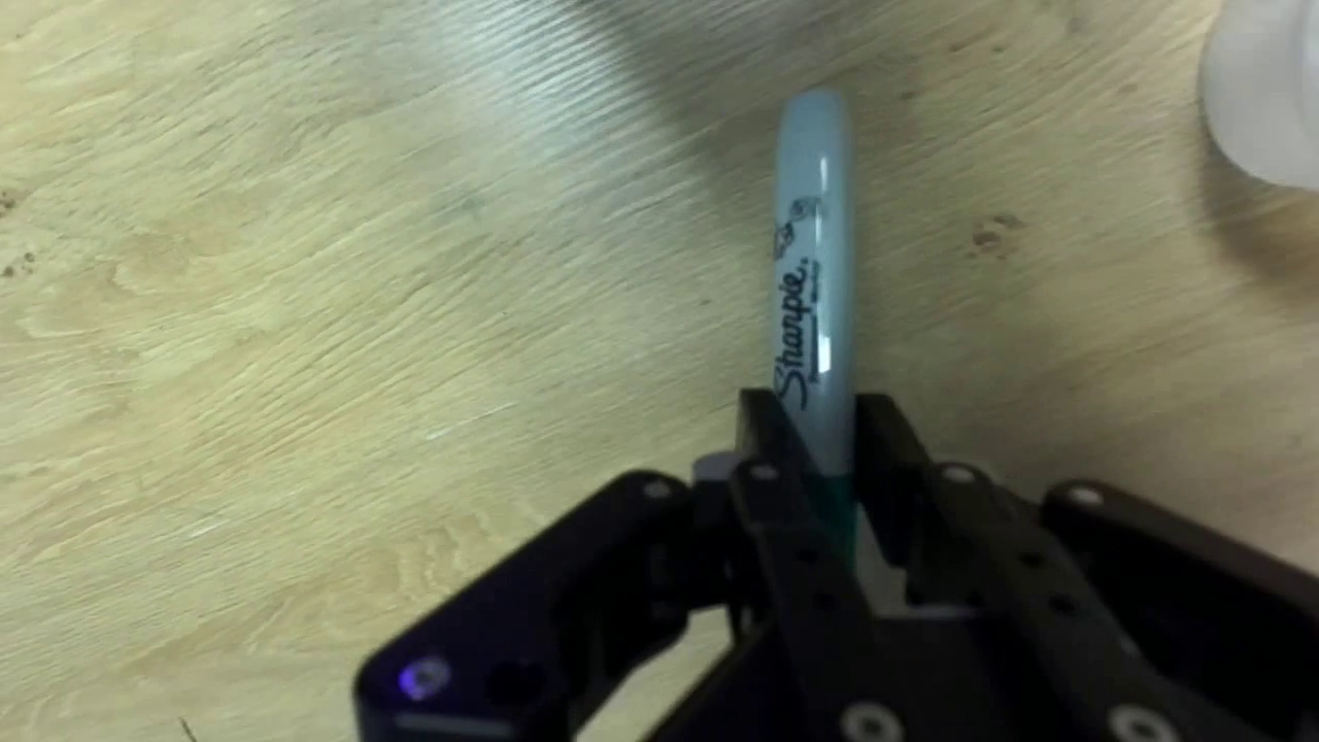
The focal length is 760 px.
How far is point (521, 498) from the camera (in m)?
0.328
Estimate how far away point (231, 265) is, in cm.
31.3
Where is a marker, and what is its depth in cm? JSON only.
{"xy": [804, 338], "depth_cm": 16.4}
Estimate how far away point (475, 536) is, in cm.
33.3
